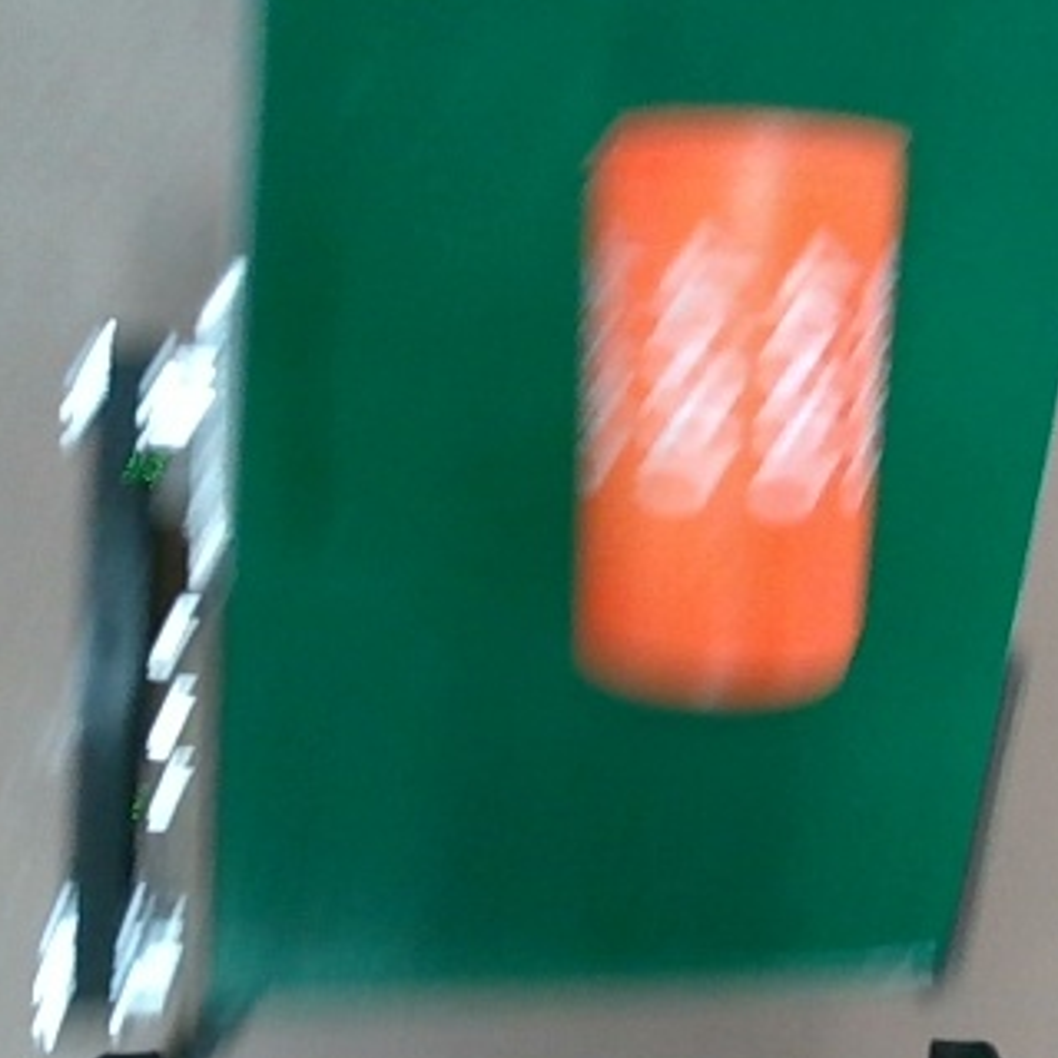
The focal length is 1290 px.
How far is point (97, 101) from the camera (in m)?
0.25
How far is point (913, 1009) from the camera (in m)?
0.36
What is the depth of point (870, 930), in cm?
26.5
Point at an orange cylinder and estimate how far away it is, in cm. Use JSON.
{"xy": [741, 227], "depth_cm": 20.2}
